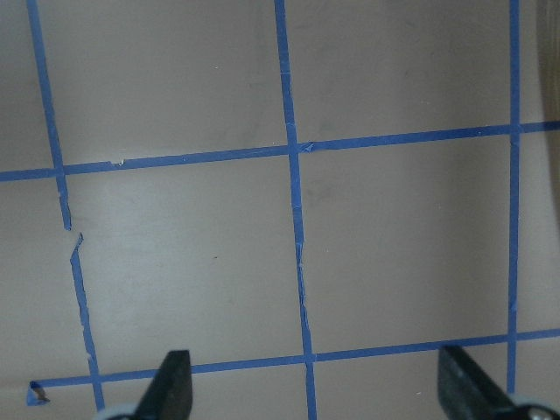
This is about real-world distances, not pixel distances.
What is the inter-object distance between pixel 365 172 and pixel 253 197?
4.82 inches

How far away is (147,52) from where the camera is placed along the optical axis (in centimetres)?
40.6

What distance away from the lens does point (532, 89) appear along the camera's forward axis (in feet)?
1.395

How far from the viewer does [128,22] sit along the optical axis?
1.311 feet

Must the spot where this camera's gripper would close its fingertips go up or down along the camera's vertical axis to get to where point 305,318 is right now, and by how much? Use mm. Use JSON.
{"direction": "down", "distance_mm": 66}

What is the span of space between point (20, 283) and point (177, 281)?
170mm

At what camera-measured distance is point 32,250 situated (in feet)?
1.433

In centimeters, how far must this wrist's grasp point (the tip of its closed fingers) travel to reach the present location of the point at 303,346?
32.3

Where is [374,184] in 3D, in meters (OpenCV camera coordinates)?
(0.099, -0.028, 0.437)

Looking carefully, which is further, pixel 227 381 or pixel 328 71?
pixel 227 381

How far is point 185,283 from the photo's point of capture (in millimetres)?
450

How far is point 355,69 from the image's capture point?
0.415 metres

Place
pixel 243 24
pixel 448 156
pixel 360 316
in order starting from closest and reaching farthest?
pixel 243 24
pixel 448 156
pixel 360 316

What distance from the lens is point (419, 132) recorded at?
42.9cm

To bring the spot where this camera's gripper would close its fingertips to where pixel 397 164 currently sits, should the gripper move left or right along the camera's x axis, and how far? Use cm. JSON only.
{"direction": "right", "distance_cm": 11.2}

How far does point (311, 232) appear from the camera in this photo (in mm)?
444

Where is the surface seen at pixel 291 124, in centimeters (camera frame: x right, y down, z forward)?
(1.0, -8.9, 42.3)

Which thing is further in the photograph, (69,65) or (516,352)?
(516,352)

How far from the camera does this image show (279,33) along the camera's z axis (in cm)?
40.7

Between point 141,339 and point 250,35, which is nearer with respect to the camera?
point 250,35

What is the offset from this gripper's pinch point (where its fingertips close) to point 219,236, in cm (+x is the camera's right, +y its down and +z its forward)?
(-8.0, -2.9, 28.1)

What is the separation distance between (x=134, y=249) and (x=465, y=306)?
0.377 meters

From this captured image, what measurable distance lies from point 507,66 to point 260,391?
0.447 meters

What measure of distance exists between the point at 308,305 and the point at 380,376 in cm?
12.4

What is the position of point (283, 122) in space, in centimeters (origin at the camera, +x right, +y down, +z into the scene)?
(0.2, -9.1, 42.2)

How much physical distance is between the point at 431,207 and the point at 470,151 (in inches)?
2.81

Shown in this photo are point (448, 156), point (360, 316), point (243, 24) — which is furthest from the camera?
point (360, 316)
